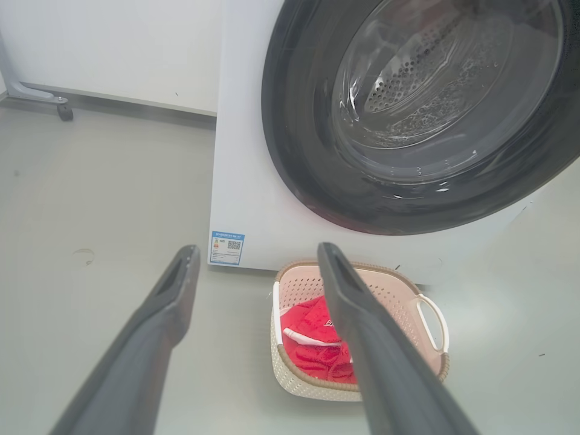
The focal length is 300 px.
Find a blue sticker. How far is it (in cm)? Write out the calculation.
Pixel: (225, 240)
Opposite edges: (211, 246), (242, 250)
Size in pixels = √((242 − 211)² + (250 − 246)²) = 31 px
Real size ≈ 6.8 cm
Depth = focal length × real size / size in pixels = 300 × 6.8 / 31 = 65.8 cm
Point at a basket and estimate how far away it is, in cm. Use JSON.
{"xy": [298, 287], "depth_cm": 63.6}
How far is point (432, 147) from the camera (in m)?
0.494
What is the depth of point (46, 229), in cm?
72.7
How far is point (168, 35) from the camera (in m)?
0.930
